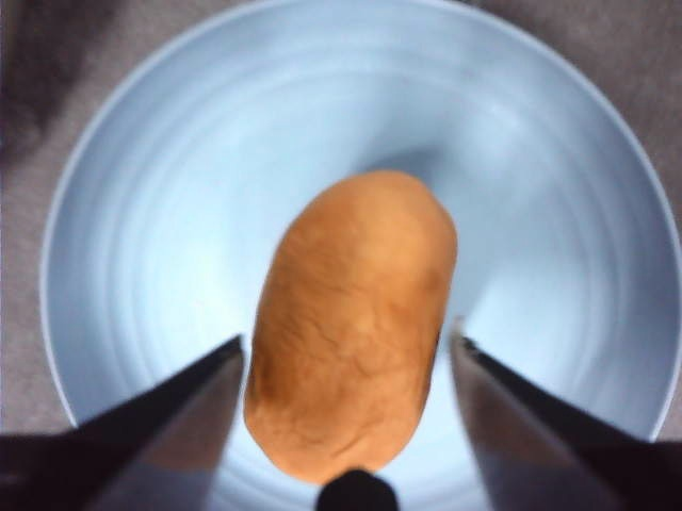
Which is nearer to the camera, would you say: pixel (646, 259) or pixel (408, 483)?
pixel (646, 259)

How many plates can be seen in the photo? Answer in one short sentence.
There is one plate.

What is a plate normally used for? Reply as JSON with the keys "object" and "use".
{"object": "plate", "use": "holding or serving food"}

which of pixel (232, 131) and pixel (320, 217) does the camera see from farther away
pixel (232, 131)

Find the distance between pixel (310, 227) and the camera.
12.4 cm

Is the potato near (352, 331) at less than 20 cm from the camera?
yes

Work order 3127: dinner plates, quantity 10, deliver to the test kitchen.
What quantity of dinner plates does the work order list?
10 plates

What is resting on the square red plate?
The plate is round and pale blue; an orange-brown, rounded oblong item is on it.

